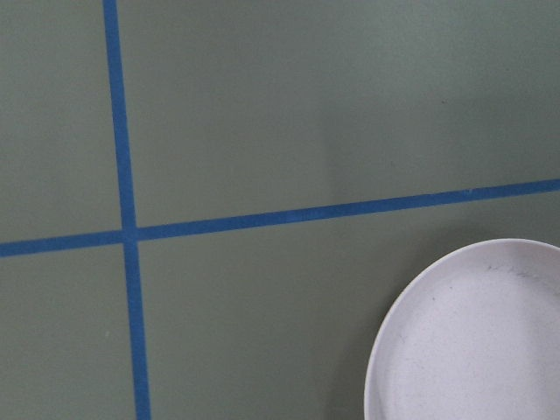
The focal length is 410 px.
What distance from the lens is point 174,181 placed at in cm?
30.1

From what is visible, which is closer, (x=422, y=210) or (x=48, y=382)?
(x=48, y=382)

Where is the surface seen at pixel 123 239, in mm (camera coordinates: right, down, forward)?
(-112, 19, 292)

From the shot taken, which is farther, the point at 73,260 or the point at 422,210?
the point at 422,210

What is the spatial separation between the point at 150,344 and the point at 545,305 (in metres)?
0.30

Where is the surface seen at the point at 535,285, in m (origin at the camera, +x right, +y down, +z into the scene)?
(0.198, 0.057, 0.316)

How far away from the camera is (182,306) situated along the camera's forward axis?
0.959 ft

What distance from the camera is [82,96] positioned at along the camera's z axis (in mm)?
299

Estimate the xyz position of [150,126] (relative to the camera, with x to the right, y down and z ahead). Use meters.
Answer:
(-0.097, -0.064, 0.303)

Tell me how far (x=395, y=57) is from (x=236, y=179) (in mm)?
166

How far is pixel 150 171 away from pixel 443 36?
0.26 meters

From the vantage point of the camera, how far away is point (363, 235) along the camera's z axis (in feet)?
1.03

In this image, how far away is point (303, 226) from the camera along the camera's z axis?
0.31m

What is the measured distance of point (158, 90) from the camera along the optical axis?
12.08 inches

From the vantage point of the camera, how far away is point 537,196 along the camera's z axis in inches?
13.22

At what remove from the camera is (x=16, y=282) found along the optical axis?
0.28 metres

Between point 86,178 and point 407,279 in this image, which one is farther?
point 407,279

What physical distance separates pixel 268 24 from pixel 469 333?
287 millimetres

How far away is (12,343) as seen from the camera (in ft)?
0.90

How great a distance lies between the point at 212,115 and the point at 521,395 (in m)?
0.32

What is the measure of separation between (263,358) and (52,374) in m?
0.14
